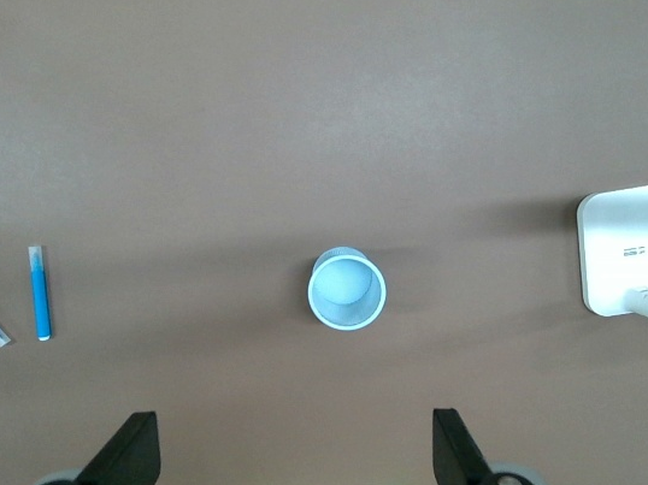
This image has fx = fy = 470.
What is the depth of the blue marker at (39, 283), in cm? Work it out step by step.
True span ≈ 12.9 cm
Edges: (36, 245), (44, 339)
Span in the image = √((44 - 36)² + (339 - 245)²) = 94 px
Depth = focal length · true span / span in the image = 470 · 12.9 / 94 = 64.5 cm
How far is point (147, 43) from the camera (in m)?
0.582
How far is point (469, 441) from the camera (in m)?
0.127
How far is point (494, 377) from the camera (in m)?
0.654
